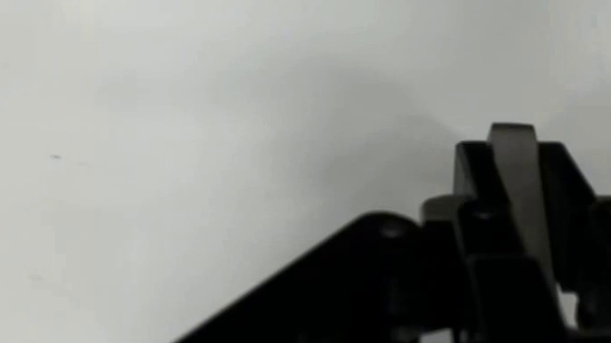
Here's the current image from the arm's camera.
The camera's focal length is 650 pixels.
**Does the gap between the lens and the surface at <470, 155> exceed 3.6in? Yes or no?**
yes

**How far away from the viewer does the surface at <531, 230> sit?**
about 14.3cm

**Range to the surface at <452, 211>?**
about 14.1cm

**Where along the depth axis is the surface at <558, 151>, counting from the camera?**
about 15.3cm

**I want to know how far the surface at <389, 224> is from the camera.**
about 12.0cm

